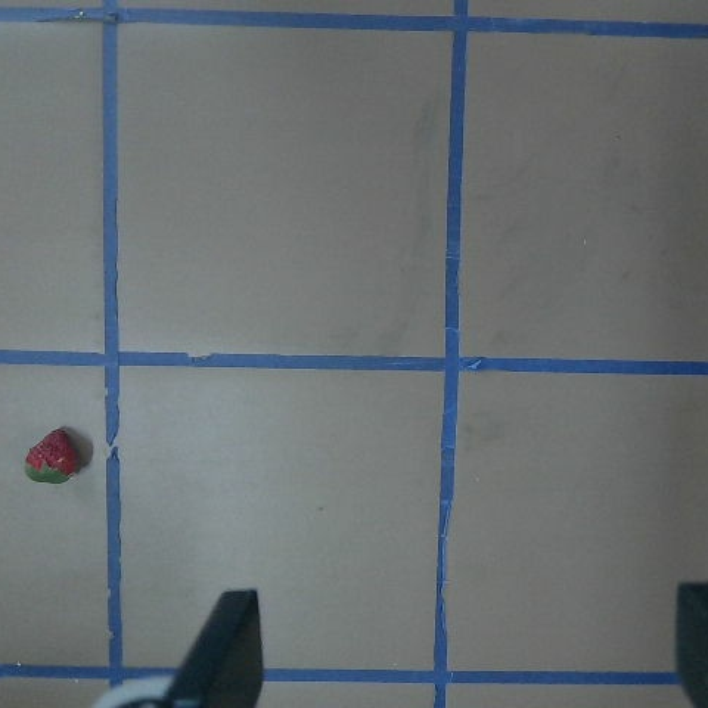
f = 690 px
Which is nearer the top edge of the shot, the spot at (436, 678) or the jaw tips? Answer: the jaw tips
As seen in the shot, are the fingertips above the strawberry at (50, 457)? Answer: no
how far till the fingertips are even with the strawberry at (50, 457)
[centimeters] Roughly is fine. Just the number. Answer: 30
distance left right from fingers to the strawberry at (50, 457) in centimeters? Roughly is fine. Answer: 26 left
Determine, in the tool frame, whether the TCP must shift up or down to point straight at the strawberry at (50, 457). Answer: down
